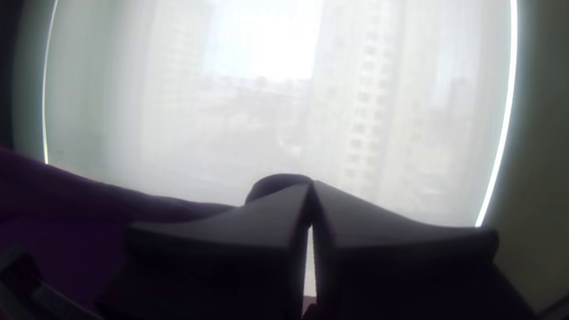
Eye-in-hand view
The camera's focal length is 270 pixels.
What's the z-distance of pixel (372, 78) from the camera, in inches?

About 24.2 inches.

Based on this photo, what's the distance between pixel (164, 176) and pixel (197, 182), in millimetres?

About 113 millimetres.

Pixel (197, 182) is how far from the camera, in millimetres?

About 754 millimetres.

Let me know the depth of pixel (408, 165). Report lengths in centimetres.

About 67.3 centimetres.

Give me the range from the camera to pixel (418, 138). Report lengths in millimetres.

About 647 millimetres.

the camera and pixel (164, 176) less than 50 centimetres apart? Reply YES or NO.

NO.

